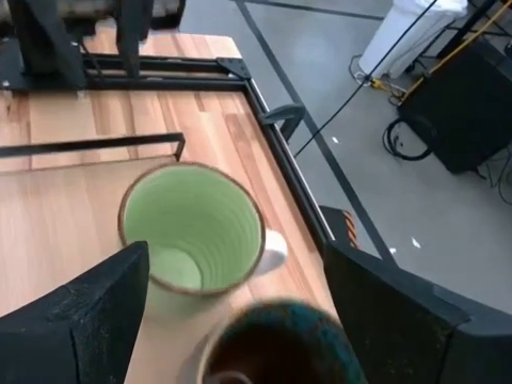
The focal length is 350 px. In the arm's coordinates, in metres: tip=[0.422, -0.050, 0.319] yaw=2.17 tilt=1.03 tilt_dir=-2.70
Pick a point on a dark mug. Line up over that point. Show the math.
Dark mug: at (275, 344)
Where the gripper would land: (160, 369)
Offset right in the picture ≈ 0.060 m
Offset up in the picture ≈ 0.004 m
Picture right, in the arm's axes = (cos(yaw), sin(yaw)) = (cos(2.17), sin(2.17)) = (-0.564, 0.826)
Picture up, in the arm's axes = (-sin(yaw), cos(yaw)) = (-0.826, -0.564)
Move = offset right * picture right + offset up * picture up = 0.060 * (-0.564, 0.826) + 0.004 * (-0.826, -0.564) = (-0.037, 0.047) m
Target = tip + move = (0.422, -0.050) + (-0.037, 0.047) = (0.385, -0.003) m
Distance to move = sqrt((-0.037)^2 + 0.047^2) = 0.060 m
Lined up before moving (within 0.02 m)? 0.060 >= 0.02, so no
